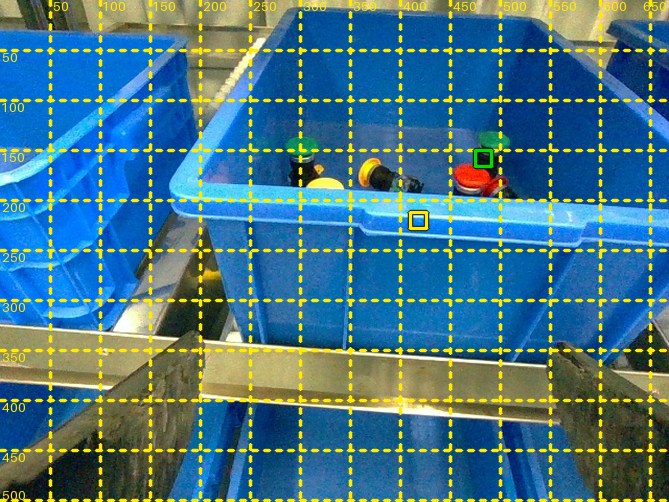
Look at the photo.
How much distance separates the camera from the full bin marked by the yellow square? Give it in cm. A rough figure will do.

23cm.

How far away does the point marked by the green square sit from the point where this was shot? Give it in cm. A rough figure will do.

52cm.

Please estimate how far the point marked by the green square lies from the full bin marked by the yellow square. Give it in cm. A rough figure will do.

35cm.

